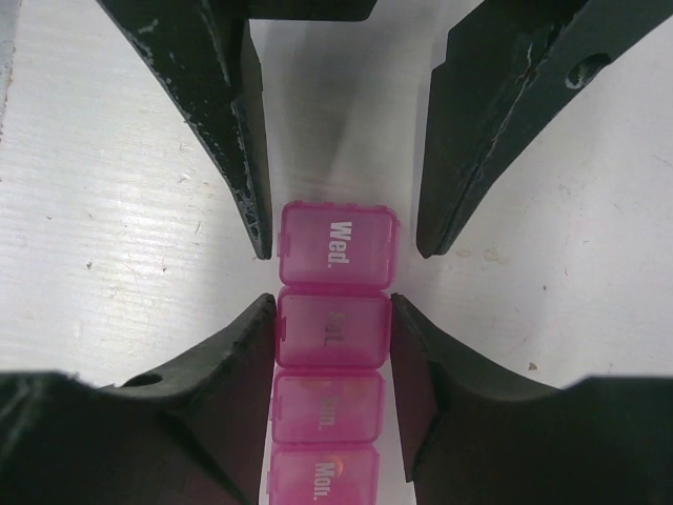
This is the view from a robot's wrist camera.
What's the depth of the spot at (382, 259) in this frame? It's 13.7 cm away.
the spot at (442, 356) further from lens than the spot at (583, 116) Nope
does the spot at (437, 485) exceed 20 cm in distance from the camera Nope
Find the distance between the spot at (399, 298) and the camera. Looks like 13.9 cm.
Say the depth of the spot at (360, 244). That's 13.5 cm.
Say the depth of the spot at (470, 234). That's 17.2 cm.
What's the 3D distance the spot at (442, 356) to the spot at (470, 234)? It comes to 9.4 cm.
